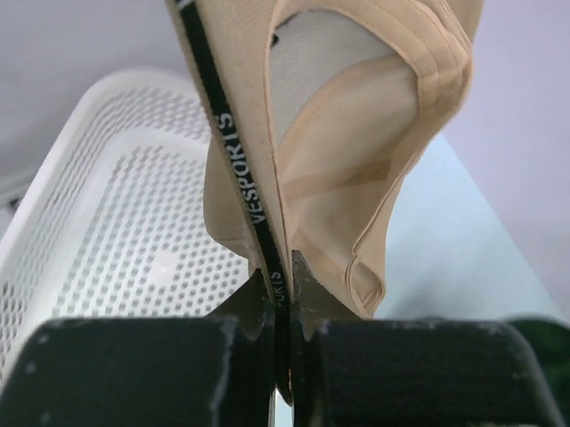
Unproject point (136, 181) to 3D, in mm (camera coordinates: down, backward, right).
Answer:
(-38, -373, -160)

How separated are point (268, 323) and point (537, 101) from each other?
0.661m

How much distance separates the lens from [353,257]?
224 mm

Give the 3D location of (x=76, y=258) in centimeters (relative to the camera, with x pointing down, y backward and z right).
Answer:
(4.0, -32.6, -19.7)

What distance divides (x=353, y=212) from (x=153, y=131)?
10.38 inches

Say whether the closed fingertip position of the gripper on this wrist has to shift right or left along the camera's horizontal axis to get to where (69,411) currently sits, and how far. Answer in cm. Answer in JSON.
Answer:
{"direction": "left", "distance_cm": 1.7}

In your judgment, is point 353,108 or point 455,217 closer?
point 353,108

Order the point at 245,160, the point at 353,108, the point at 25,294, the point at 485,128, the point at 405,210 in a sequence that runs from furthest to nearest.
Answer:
the point at 485,128 > the point at 405,210 > the point at 25,294 > the point at 353,108 > the point at 245,160

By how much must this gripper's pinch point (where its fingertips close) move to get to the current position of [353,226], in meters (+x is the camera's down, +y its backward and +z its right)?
(-0.011, -0.076, 0.045)

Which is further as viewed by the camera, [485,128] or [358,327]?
[485,128]

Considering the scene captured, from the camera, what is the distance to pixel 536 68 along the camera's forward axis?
53.5 centimetres

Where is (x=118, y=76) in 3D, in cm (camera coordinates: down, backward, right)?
(-13.0, -32.3, -15.6)

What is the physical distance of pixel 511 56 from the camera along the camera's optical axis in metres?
0.550

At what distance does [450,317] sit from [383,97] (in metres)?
0.463

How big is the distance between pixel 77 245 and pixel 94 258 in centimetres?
1.9

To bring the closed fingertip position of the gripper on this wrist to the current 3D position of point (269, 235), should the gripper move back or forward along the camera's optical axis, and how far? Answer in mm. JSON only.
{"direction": "back", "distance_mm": 72}

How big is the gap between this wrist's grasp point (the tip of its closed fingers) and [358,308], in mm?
98

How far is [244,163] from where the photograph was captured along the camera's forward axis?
2.54 inches

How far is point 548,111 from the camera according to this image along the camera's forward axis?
21.68 inches

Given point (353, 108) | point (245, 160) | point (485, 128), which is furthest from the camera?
point (485, 128)

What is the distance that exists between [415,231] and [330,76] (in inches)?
17.31

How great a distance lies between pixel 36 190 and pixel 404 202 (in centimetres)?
48.5

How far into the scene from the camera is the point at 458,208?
2.040ft

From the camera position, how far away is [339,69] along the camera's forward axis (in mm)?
167

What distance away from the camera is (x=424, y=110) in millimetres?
189

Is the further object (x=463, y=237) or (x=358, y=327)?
(x=463, y=237)

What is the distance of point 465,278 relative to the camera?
577 millimetres
